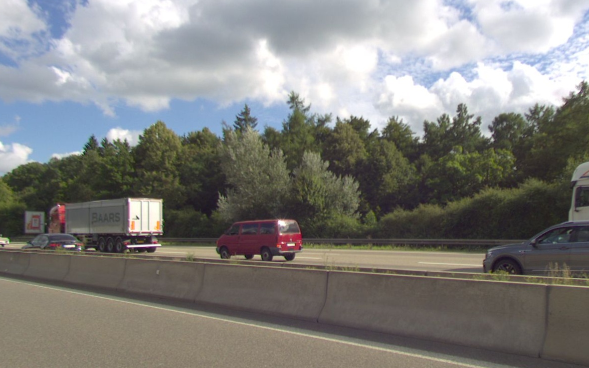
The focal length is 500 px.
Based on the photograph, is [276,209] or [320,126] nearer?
[276,209]

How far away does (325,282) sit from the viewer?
7998 mm

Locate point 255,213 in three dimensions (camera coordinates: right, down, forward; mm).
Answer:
(-4025, 3061, 53982)

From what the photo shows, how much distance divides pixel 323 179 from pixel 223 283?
40950 millimetres

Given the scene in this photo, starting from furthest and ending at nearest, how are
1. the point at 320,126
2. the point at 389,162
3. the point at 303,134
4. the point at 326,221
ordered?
1. the point at 320,126
2. the point at 303,134
3. the point at 389,162
4. the point at 326,221

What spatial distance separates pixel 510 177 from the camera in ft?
179

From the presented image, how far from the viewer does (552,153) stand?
45.2 metres

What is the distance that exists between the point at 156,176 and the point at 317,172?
34.3 metres

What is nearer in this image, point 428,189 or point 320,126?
point 428,189

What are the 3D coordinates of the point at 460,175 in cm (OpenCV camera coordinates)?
(1802, -91, 5308)

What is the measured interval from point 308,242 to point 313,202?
25.6 m

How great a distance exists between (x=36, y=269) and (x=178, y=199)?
177 feet

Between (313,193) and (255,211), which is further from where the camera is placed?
(255,211)

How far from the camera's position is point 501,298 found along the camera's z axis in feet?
19.2

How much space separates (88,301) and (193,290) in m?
2.54

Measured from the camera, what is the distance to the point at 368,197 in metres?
57.2

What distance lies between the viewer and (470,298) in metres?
6.10

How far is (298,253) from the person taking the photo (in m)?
22.5

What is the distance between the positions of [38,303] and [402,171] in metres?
50.8

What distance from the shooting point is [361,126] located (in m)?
79.4

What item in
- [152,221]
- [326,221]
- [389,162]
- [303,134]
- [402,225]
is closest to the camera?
[152,221]

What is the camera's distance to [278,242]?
2281cm

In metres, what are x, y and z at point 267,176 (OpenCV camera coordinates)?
(-2.75, -0.72, 53.55)
